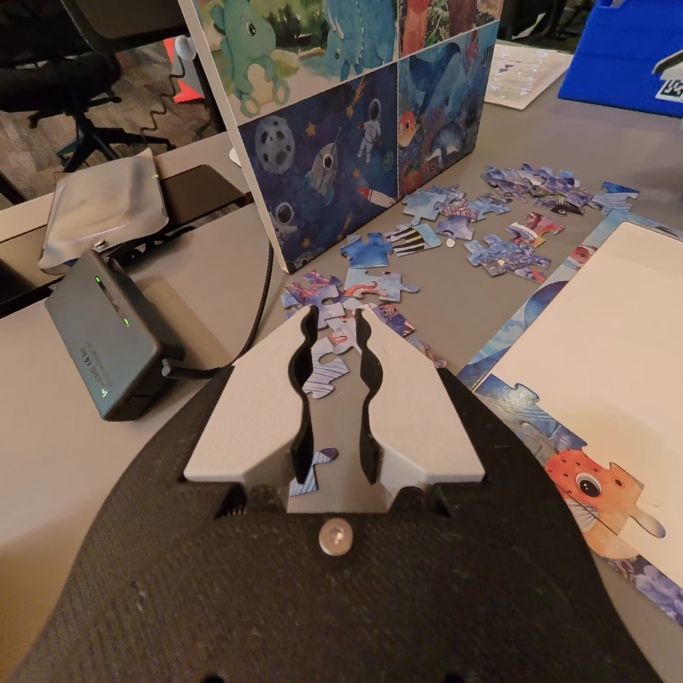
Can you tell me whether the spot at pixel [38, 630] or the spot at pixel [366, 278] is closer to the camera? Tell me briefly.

I'd say the spot at pixel [38, 630].

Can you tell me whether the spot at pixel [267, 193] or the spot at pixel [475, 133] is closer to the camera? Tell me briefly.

I'd say the spot at pixel [267, 193].

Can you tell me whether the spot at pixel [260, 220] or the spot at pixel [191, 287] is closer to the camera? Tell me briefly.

I'd say the spot at pixel [191, 287].

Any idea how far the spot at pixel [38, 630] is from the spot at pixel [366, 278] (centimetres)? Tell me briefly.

Roughly 27.4 centimeters.

